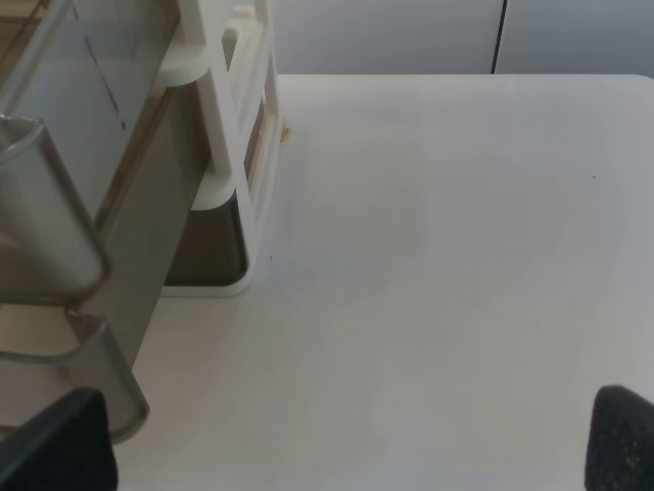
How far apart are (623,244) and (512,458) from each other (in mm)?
210

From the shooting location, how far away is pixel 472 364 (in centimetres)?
43.1

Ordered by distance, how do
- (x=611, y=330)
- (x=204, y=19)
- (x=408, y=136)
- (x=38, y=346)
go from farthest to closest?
1. (x=408, y=136)
2. (x=611, y=330)
3. (x=204, y=19)
4. (x=38, y=346)

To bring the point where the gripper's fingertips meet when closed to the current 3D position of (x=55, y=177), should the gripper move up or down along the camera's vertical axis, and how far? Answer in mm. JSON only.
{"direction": "up", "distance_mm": 54}

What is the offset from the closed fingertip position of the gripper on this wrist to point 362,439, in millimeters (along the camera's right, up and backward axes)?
(19, -93, -278)

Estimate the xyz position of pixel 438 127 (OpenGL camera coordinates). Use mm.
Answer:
(104, 113, -593)

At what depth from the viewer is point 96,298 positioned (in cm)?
27.1

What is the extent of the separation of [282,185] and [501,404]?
25.7 centimetres

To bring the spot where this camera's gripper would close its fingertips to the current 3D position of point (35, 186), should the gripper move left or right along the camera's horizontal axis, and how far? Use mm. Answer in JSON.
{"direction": "left", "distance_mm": 100}

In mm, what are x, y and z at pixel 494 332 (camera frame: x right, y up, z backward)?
(118, -62, -447)

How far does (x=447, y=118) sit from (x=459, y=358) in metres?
0.263

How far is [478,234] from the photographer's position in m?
0.507

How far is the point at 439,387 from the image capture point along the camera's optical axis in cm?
42.0

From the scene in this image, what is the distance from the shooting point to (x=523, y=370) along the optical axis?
428 millimetres

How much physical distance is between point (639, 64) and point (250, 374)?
1.922 feet

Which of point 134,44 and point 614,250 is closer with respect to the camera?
point 134,44

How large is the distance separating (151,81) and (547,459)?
31.9 cm

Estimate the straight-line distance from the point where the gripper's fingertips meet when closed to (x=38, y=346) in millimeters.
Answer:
179

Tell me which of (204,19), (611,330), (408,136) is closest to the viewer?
(204,19)

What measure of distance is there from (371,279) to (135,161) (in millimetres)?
222

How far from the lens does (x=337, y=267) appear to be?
1.593 ft

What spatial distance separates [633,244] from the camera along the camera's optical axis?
499mm

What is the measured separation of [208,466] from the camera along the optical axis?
0.388 metres

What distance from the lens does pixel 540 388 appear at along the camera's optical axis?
1.376ft

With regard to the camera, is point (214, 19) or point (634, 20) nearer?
point (214, 19)

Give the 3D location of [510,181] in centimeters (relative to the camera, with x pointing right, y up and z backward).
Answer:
(15.8, 5.7, -54.5)

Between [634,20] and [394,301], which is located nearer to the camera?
[394,301]
